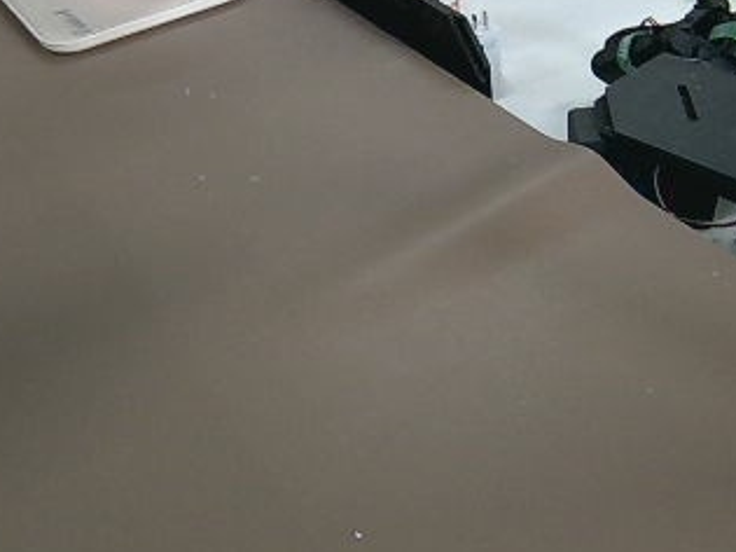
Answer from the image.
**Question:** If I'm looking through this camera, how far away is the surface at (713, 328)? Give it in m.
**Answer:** Approximately 0.620 metres.

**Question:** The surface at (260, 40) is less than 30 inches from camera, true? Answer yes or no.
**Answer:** No.

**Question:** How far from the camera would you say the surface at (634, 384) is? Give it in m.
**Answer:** Approximately 0.593 metres.

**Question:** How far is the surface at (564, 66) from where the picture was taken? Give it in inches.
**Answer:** Approximately 43.8 inches.

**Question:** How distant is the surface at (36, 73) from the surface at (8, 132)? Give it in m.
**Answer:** Approximately 0.109 metres.

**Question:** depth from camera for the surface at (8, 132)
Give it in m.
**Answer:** Approximately 0.912 metres.

